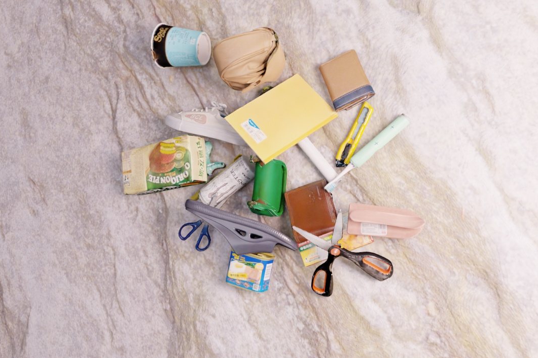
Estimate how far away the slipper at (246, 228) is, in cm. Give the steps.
Opposite edges: (185, 209), (297, 246)
True size across the view ≈ 25.7 cm
Apparent size = √((297 - 185)² + (246 - 209)²) = 118 px
Focal length ≈ 470 px
Distance from the camera = focal length · true size / apparent size = 470 · 25.7 / 118 = 102.4 cm
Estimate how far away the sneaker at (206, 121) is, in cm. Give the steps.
Opposite edges: (165, 122), (245, 142)
True size across the view ≈ 19.7 cm
Apparent size = √((245 - 165)² + (142 - 122)²) = 82 px
Distance from the camera = focal length · true size / apparent size = 470 · 19.7 / 82 = 112.9 cm
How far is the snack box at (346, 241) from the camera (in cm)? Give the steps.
Opposite edges: (303, 263), (372, 237)
True size across the view ≈ 15.7 cm
Apparent size = √((372 - 303)² + (263 - 237)²) = 74 px
Distance from the camera = focal length · true size / apparent size = 470 · 15.7 / 74 = 99.7 cm
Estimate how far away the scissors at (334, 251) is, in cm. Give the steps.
Opposite edges: (310, 286), (390, 261)
True size across the view ≈ 16.8 cm
Apparent size = √((390 - 310)² + (286 - 261)²) = 84 px
Distance from the camera = focal length · true size / apparent size = 470 · 16.8 / 84 = 94.0 cm
